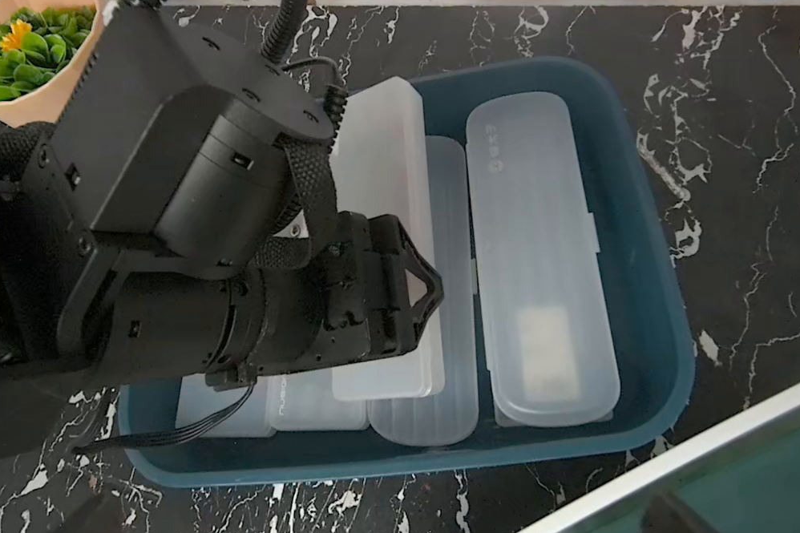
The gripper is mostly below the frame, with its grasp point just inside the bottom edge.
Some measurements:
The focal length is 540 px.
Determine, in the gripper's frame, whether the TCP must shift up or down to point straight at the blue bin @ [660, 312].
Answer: down
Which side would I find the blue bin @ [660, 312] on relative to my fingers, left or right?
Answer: right
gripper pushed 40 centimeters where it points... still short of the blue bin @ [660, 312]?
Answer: no
